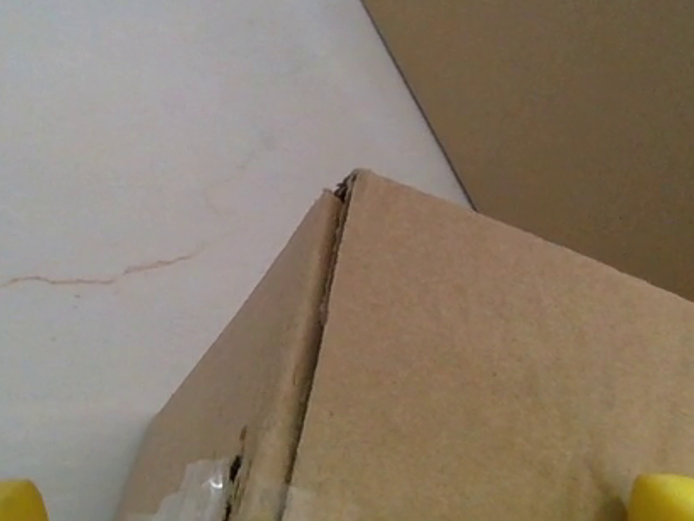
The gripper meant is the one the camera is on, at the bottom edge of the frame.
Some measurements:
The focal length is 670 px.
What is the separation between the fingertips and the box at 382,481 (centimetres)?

1.7 centimetres

